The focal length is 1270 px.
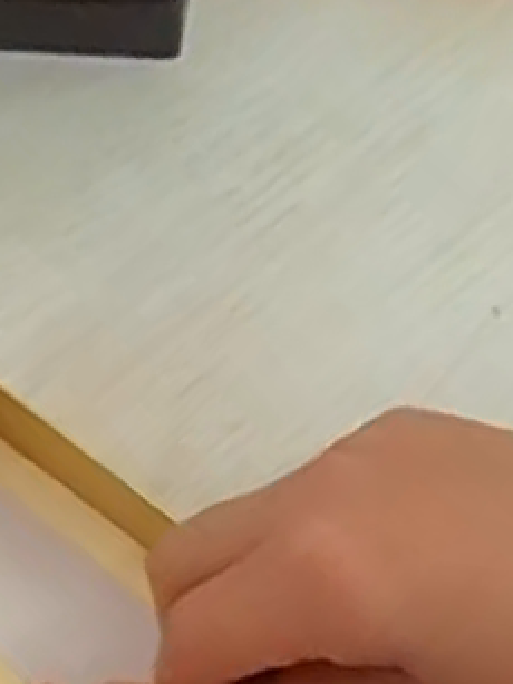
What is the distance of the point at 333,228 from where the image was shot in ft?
1.14

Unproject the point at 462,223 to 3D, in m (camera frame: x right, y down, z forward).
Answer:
(0.055, -0.032, 0.349)

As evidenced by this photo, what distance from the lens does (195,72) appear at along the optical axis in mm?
378

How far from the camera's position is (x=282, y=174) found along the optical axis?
35.7 centimetres

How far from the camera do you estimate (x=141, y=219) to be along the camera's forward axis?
1.144 ft

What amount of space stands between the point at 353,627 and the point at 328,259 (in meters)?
0.14

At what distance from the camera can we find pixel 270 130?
366 millimetres

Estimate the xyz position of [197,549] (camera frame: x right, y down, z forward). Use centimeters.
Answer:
(-1.2, 4.1, 25.3)

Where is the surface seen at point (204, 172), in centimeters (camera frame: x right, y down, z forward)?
(-1.5, -4.8, 35.7)

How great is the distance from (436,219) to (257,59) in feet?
0.25

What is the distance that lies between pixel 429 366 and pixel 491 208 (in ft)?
0.18

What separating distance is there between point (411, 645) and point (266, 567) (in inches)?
1.11

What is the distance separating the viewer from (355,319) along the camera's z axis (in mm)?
330

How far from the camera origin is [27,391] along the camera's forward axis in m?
0.32

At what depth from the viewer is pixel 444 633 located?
22.4 centimetres

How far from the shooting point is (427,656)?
225 millimetres
